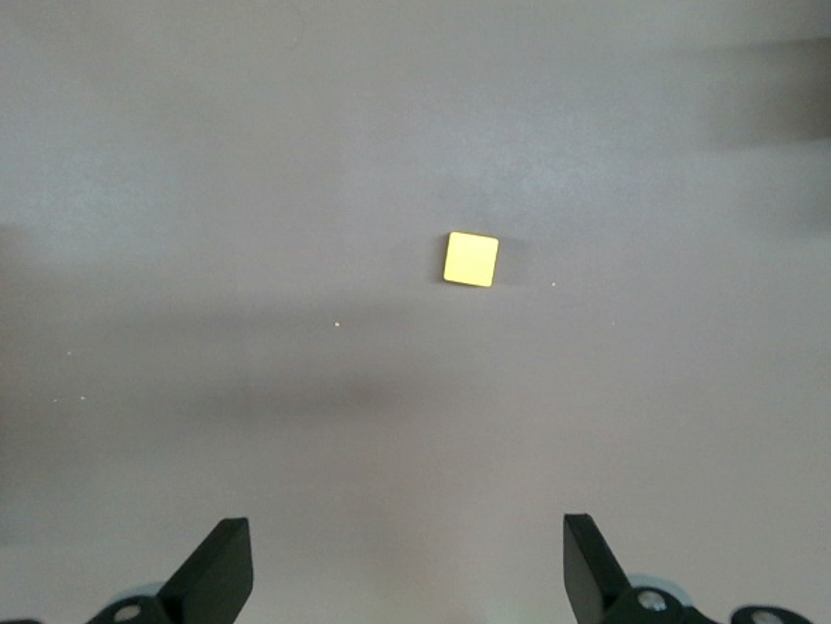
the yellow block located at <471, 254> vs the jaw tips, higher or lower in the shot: higher
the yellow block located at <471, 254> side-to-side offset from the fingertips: right: 44 mm
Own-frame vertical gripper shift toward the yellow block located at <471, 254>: up
